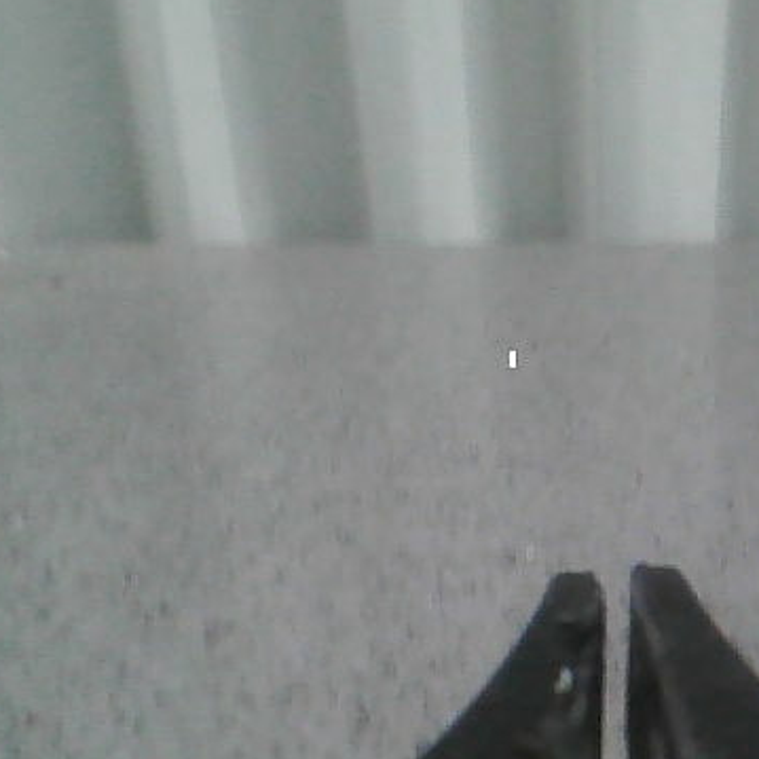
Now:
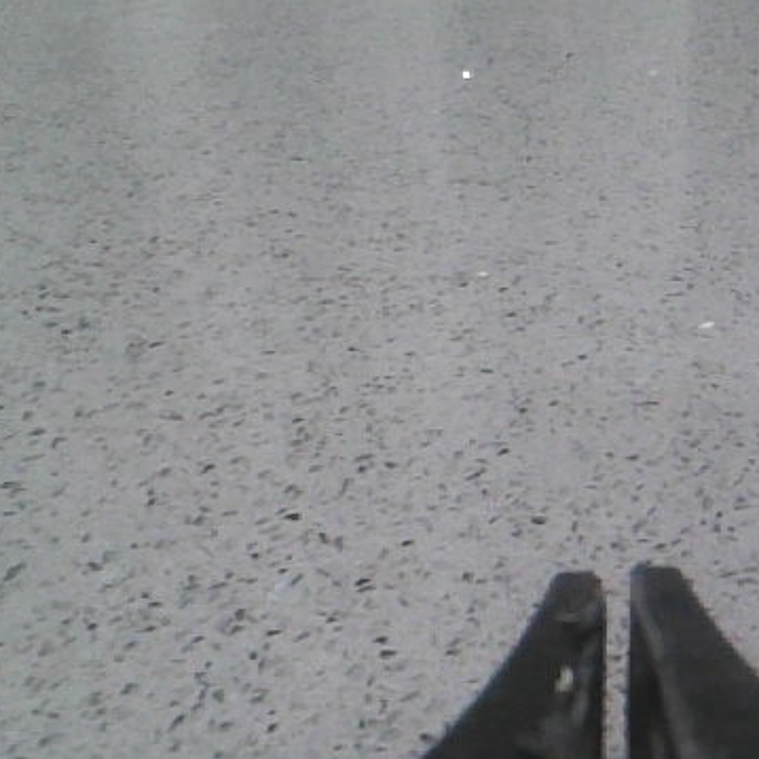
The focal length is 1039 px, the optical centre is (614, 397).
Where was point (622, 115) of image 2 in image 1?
[654, 394]
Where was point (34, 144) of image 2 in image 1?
[120, 432]
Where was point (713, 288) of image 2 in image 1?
[743, 567]
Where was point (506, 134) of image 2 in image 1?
[547, 414]
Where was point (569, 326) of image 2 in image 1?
hidden
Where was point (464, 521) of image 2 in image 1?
out of view
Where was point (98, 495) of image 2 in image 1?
out of view
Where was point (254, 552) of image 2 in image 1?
out of view
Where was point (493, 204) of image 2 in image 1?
[536, 483]
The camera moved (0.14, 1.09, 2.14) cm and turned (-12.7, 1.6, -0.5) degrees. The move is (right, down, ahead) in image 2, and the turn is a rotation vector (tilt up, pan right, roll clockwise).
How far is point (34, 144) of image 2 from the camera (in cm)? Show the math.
Same point in image 1: (120, 432)
Lens distortion: too large to triangulate
Depth ≈ 34.5 cm
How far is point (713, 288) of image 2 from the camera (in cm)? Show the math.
Same point in image 1: (743, 567)
Lens distortion: small
Without the rotation = (743, 567) rotated by (12.7, -1.6, 0.5) degrees = (712, 336)
Disparity in y = 336 - 288 = 48 px
Pixels from centre = 336 - 397 = -61 px
Depth = (focal length × move down - pixels from centre × move ahead) / disparity = (1039 × 1.09 - (-61) × 2.14) / 48 = (1132.51 - (-130.54)) / 48 = 1263.05 / 48 = 26.3 cm
